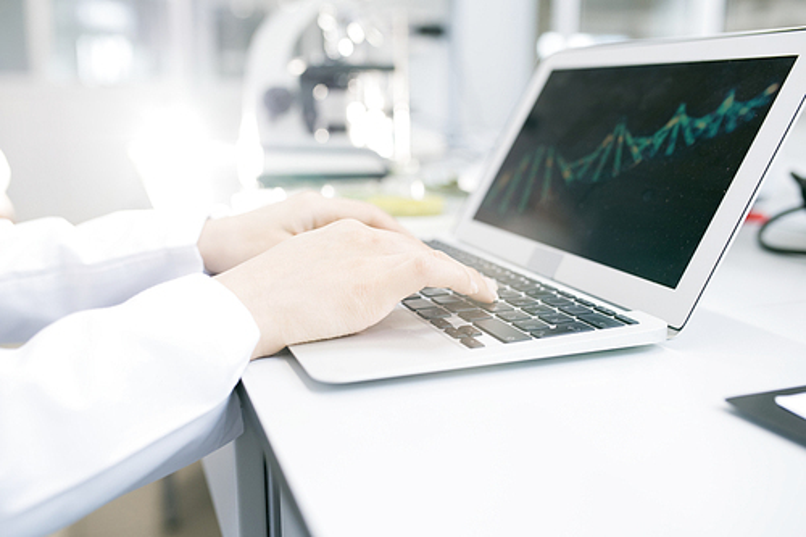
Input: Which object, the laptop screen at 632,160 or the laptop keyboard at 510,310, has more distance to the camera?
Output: laptop screen
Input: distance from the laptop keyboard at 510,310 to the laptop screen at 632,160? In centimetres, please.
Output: 17.4
